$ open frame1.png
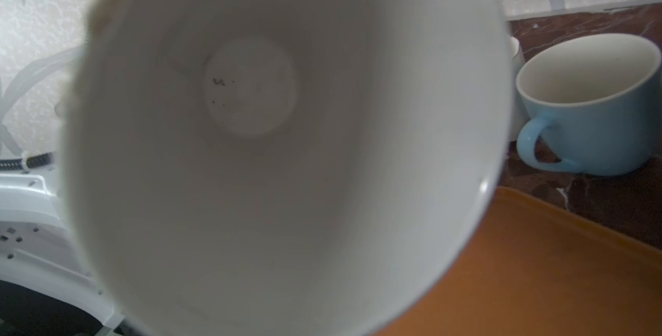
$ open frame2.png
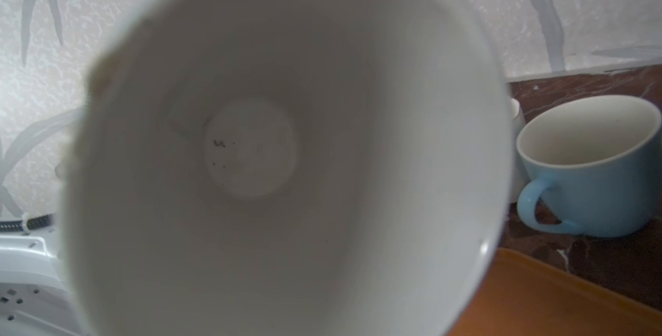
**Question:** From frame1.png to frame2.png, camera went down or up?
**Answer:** Up

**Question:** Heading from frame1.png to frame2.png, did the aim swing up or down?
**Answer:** Up

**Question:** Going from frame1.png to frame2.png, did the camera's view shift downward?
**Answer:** No

